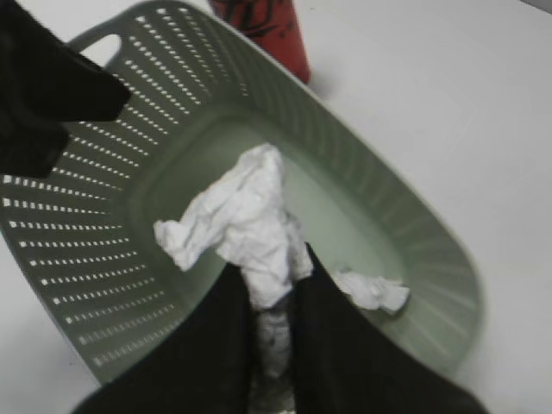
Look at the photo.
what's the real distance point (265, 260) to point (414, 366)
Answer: 0.045 m
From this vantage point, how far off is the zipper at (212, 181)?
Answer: not in view
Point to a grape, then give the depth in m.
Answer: not in view
